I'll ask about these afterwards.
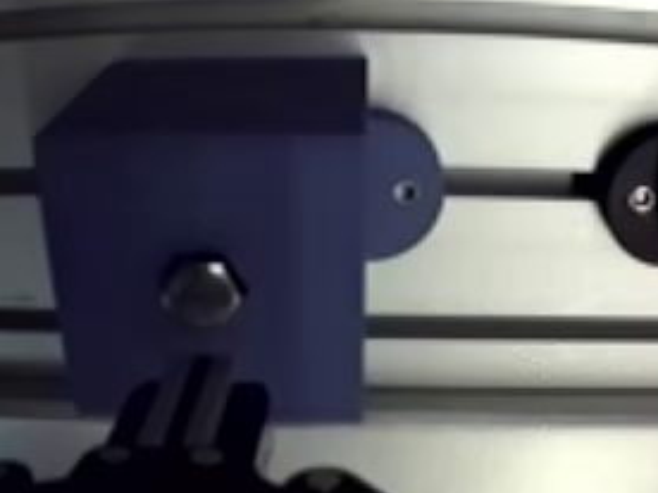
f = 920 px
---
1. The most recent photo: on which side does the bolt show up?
left
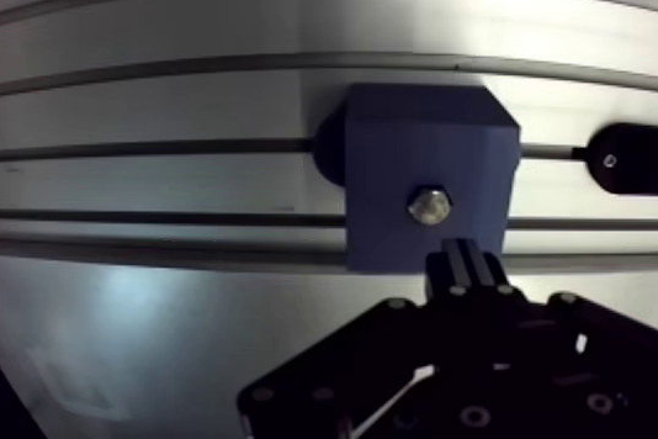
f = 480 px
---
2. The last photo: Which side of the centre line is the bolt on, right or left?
right
